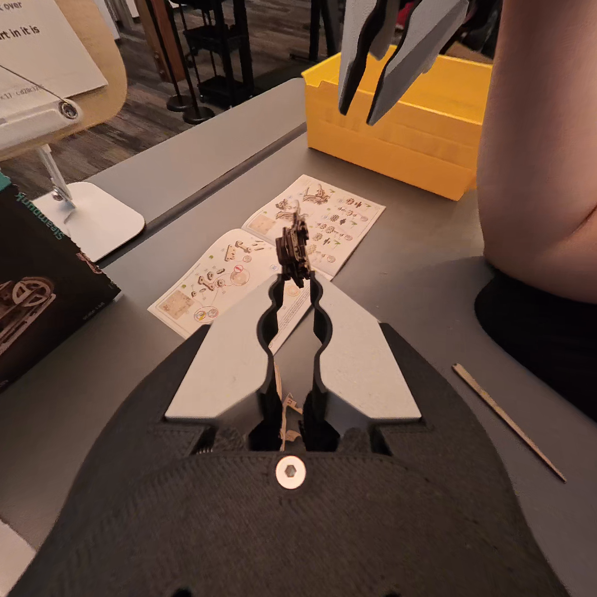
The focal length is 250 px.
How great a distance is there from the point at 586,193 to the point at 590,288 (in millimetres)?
86

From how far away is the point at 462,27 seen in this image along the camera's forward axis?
0.168 m

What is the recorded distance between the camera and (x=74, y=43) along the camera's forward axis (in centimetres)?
20.5

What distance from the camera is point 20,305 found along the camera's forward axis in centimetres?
19.8

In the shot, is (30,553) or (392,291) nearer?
(30,553)

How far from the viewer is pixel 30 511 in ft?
0.580

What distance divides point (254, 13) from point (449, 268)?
17.403 feet

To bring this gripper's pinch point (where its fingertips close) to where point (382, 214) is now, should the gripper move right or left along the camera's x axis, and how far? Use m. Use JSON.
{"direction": "right", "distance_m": 0.120}

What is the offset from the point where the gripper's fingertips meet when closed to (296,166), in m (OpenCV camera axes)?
(-0.003, -0.203, 0.260)

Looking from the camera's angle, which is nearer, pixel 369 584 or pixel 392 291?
pixel 369 584

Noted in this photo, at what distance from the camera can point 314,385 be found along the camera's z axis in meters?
0.075

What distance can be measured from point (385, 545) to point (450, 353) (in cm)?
24.6

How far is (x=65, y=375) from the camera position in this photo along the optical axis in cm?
22.7

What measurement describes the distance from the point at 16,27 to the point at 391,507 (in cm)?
35.2

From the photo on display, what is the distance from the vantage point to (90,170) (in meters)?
1.582

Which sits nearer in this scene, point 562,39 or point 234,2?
point 562,39

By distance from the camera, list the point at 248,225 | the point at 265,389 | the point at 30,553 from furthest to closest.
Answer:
the point at 248,225, the point at 30,553, the point at 265,389

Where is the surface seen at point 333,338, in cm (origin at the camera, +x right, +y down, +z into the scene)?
(1.2, 1.4, 8.8)

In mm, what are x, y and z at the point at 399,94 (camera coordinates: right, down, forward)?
(61, -125, 153)

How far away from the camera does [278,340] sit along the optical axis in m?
0.249

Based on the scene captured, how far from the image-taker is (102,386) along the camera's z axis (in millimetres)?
223

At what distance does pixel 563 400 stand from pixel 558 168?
0.655 ft

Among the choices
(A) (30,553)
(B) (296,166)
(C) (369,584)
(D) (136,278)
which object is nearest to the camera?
(C) (369,584)

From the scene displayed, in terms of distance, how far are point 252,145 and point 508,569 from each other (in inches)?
20.71

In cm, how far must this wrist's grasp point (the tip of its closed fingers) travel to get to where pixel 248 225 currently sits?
20.7

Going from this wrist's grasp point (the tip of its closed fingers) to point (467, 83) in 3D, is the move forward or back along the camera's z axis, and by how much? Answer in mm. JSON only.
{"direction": "forward", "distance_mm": 261}

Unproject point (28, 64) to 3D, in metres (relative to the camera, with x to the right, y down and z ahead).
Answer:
(-0.205, -0.177, 0.190)
